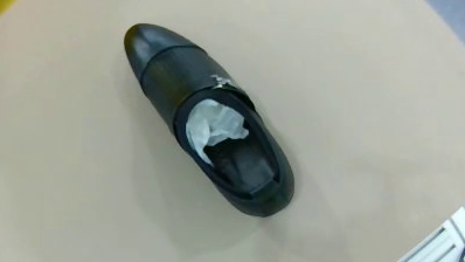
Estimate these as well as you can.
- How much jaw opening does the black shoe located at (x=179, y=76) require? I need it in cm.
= 7.9
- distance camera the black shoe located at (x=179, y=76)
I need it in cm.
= 42.2
